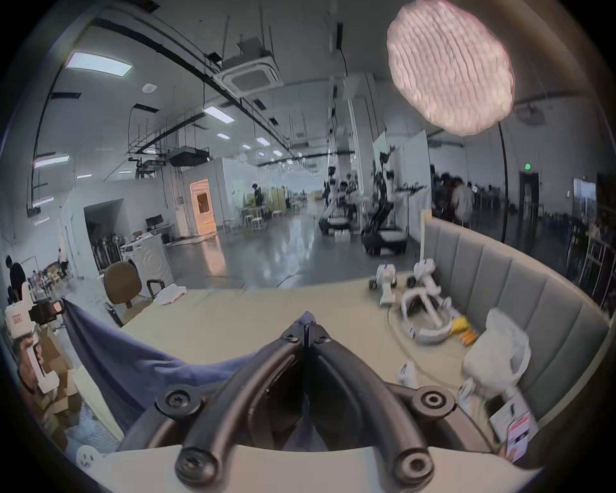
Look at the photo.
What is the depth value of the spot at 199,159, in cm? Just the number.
586.0
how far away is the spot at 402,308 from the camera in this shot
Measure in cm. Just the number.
70.7
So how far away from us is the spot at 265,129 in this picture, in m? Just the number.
5.653
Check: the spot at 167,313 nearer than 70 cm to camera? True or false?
false
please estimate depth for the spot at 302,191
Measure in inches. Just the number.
294.8
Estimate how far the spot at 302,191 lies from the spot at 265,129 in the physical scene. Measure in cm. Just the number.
298.0
